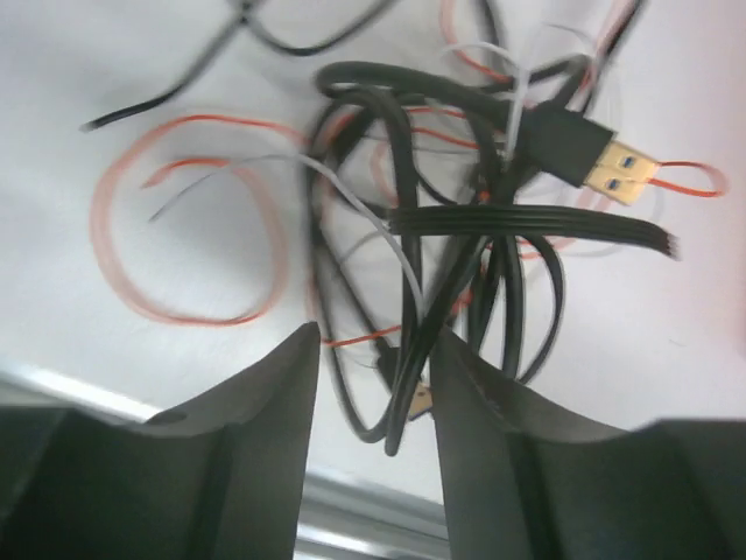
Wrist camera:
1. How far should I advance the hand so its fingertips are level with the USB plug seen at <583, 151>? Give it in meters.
0.057m
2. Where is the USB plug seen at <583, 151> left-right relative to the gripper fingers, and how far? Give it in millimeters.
right by 75mm
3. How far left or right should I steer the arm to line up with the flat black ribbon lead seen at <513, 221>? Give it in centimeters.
right by 3.4cm
